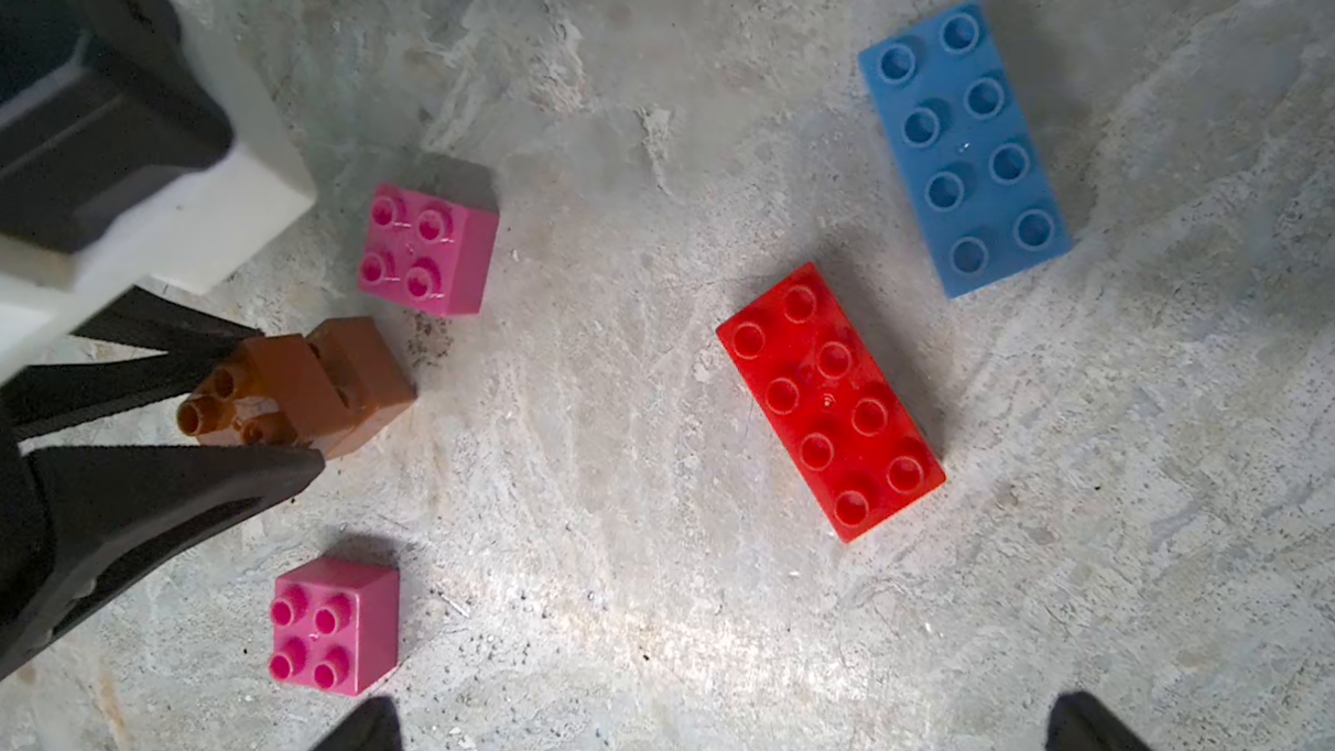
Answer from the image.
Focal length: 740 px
Need the light blue brick at pixel 939,78's length. Measure in millimeters. Number only.
61
If I'm looking through this camera, how far away is the light blue brick at pixel 939,78, in millimeters? Number only.
182
